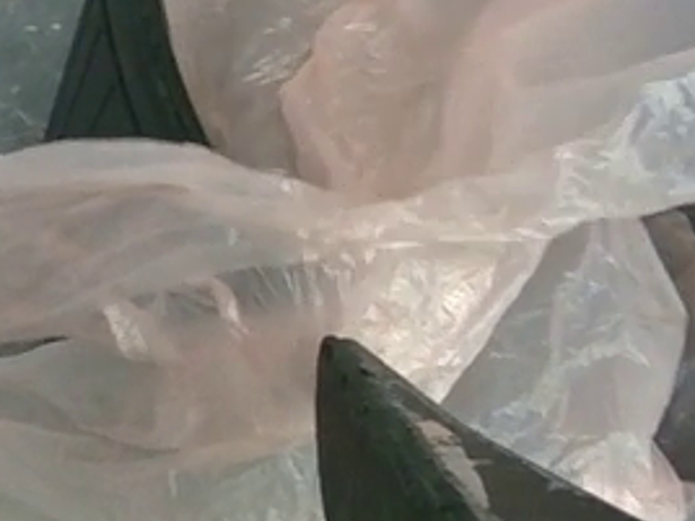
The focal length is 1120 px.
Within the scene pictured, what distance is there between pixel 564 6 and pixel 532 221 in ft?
0.104

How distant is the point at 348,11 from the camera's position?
18.1 centimetres

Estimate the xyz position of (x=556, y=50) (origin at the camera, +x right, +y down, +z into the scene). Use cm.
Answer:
(2.6, -2.8, 15.4)

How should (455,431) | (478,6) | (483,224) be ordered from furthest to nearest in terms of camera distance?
(478,6) > (483,224) > (455,431)

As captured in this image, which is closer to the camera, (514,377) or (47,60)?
(514,377)

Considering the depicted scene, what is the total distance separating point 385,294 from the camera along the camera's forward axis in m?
0.148

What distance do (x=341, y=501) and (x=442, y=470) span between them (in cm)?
3.3

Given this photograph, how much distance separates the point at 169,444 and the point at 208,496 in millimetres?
11

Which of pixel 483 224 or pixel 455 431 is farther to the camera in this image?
pixel 483 224

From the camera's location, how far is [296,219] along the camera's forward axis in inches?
5.28

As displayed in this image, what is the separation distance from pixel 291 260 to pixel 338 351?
1.2cm

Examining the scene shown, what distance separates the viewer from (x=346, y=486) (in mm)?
127

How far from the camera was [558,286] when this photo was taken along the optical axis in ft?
0.635

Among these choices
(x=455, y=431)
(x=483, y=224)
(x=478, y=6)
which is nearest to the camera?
(x=455, y=431)

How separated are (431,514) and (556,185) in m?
0.062

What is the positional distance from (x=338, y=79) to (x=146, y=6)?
3.5cm

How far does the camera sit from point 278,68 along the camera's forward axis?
186 millimetres

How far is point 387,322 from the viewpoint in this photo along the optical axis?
151 millimetres

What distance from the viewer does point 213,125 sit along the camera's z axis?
187 millimetres

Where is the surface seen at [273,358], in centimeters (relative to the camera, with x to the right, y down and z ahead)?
(-1.0, 1.3, 14.9)

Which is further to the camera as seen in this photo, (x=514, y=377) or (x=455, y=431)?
(x=514, y=377)

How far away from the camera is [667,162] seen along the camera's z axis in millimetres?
147

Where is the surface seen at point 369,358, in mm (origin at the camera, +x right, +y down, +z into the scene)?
(2, 11, 134)
